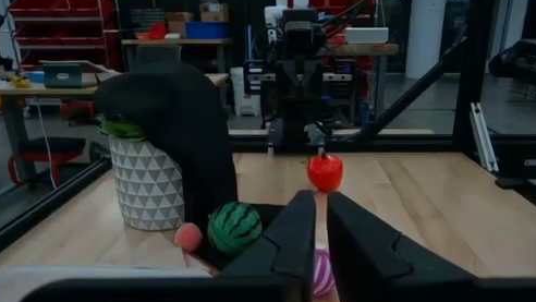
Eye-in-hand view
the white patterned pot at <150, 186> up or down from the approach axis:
Down.
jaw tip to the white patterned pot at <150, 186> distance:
15.5 in.
